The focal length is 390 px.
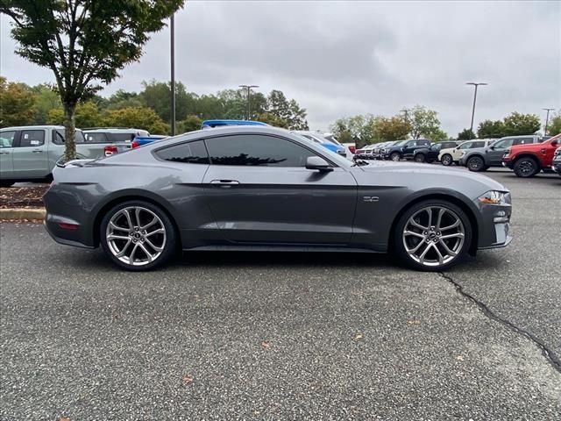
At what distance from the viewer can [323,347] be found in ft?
8.34

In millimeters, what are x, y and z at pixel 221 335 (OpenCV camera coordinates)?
(-406, 857, 2703)

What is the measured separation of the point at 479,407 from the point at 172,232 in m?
2.95

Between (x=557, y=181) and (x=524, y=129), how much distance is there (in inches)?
2030

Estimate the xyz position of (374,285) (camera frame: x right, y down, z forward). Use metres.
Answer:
(0.85, 0.68, 3.57)

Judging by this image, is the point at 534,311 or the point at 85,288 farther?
the point at 85,288

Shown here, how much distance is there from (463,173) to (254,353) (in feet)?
9.36

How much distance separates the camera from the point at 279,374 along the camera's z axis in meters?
2.26

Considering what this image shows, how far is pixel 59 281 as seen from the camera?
376 cm

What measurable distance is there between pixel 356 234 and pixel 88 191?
2695 millimetres

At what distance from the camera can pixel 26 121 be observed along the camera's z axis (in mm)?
39625

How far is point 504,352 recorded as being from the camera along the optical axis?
97.8 inches

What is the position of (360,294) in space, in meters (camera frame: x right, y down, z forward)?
(0.69, 0.72, 3.38)

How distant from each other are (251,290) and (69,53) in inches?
250

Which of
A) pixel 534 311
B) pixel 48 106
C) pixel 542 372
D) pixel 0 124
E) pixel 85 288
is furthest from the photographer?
pixel 48 106

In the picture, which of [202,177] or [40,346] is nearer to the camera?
[40,346]

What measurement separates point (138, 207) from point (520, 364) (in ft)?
11.1

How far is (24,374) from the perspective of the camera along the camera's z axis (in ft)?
7.47

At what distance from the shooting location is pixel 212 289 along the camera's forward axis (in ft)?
11.5

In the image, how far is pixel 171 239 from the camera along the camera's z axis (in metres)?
3.95

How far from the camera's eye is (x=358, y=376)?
7.34 ft

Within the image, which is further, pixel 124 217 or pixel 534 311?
pixel 124 217

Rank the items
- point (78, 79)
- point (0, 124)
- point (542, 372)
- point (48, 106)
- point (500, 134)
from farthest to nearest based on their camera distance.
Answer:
point (48, 106), point (500, 134), point (0, 124), point (78, 79), point (542, 372)
